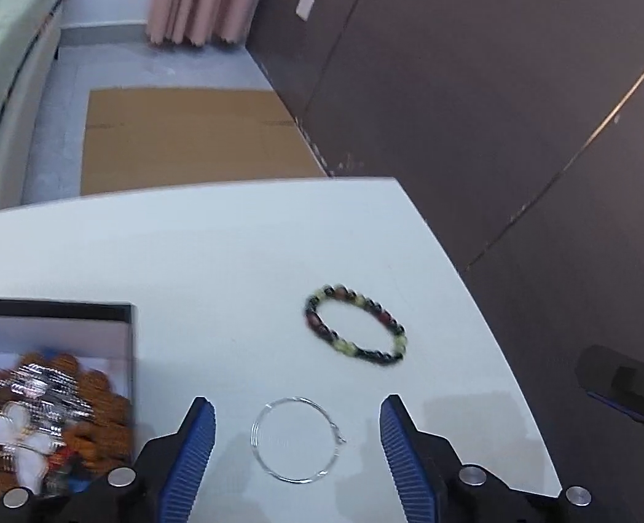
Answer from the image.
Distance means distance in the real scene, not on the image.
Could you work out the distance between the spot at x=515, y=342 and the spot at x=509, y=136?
about 38.5 centimetres
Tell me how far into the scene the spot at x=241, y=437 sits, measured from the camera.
about 18.5 centimetres
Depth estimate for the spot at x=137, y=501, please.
about 6.2 centimetres
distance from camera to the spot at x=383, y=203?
about 35.6 centimetres
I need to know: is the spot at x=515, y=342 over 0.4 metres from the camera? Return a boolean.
true
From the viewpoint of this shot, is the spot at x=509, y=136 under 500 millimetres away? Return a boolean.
false
